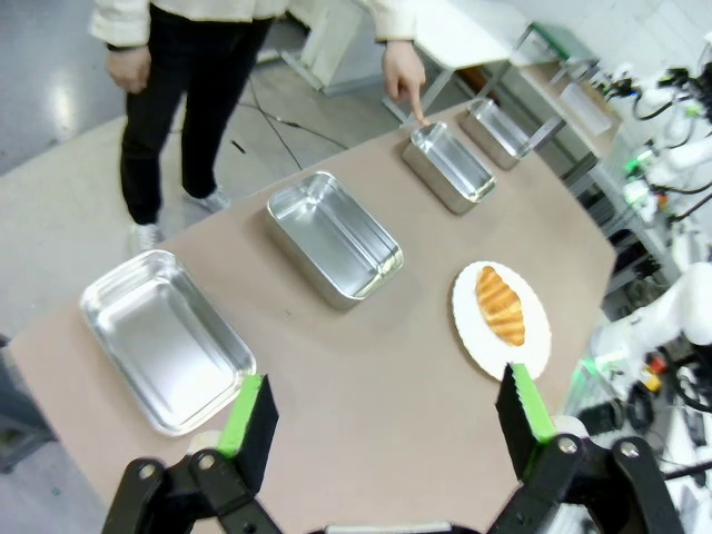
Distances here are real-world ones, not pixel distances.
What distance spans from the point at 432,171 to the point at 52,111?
1665 millimetres

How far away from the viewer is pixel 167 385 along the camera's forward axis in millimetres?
409

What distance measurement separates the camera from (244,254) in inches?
20.70

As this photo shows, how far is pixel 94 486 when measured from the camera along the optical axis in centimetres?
32.2

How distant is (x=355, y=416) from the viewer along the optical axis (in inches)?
19.37

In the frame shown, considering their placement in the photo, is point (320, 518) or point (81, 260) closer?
point (320, 518)

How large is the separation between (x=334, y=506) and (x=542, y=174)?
3.287 ft

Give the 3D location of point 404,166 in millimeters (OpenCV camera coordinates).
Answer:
(94, -207, 762)

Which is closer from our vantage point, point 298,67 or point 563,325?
point 563,325

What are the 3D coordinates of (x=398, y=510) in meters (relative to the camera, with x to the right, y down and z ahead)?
(0.055, 0.305, 0.456)

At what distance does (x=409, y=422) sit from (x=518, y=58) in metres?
1.76

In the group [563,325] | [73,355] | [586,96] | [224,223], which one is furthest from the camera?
[586,96]

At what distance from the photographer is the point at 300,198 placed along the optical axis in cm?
58.5

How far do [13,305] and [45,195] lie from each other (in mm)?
444

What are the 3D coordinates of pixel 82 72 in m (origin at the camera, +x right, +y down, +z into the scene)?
(-1.322, -0.969, 1.460)

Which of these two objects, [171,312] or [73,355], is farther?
[171,312]

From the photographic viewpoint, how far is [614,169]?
5.325ft

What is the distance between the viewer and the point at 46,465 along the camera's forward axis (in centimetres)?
85.6

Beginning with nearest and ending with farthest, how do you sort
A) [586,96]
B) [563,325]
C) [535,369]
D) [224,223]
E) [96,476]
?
1. [96,476]
2. [224,223]
3. [535,369]
4. [563,325]
5. [586,96]

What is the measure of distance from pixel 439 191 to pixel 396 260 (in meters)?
0.23

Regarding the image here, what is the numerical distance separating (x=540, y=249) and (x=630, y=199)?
1098 mm

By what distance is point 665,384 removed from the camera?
0.98 m

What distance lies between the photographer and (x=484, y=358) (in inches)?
24.26
